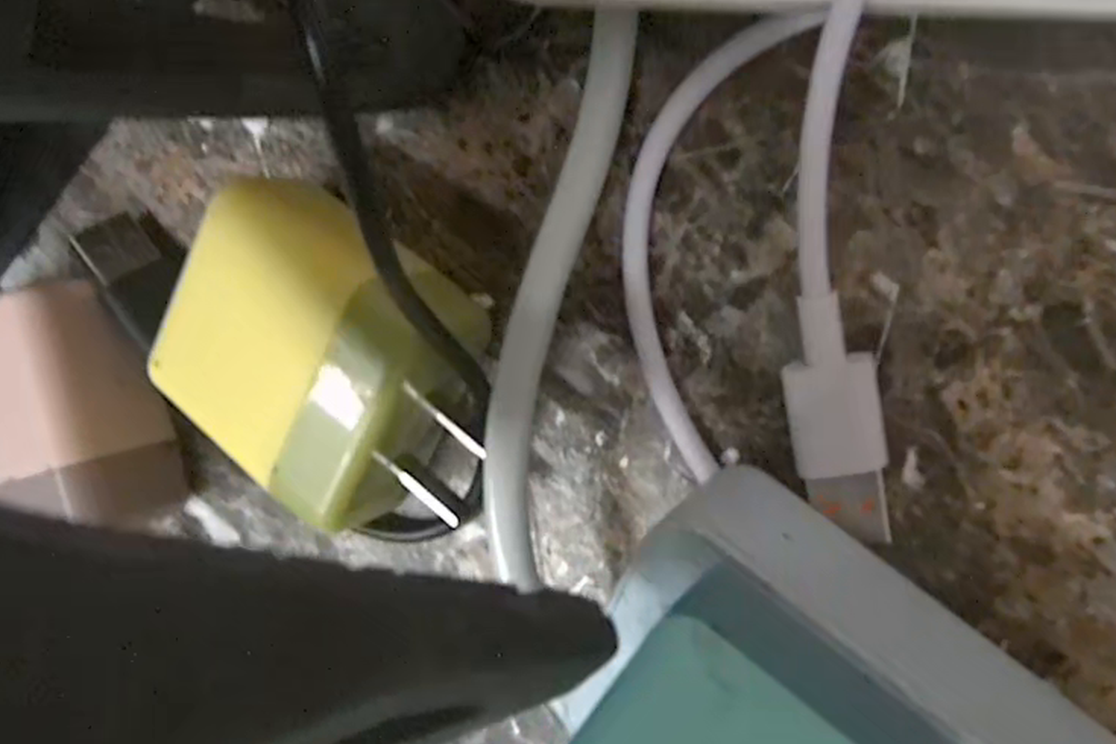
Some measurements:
For a 3 inches opening, is the yellow charger near (x=313, y=384) narrow enough? (yes/no)
Answer:
Yes.
Let me know the depth of the yellow charger near (x=313, y=384). I need it in inches.
Answer:
6.4 inches.
